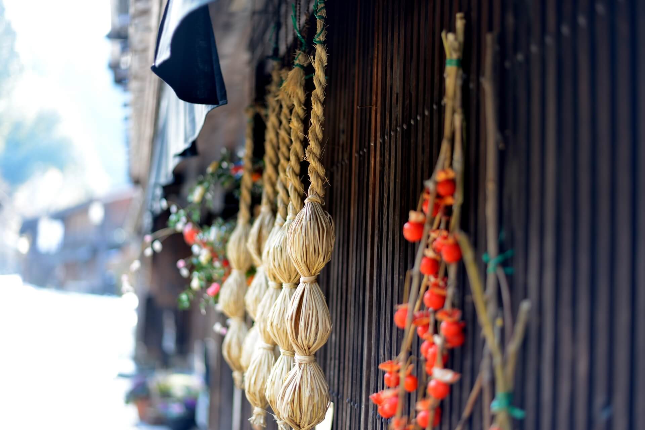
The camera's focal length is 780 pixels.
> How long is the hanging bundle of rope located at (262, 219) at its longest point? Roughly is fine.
75 centimetres.
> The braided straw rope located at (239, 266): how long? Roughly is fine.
74 centimetres.
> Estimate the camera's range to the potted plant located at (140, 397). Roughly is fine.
449 centimetres.
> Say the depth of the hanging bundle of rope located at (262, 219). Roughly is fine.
196 centimetres.
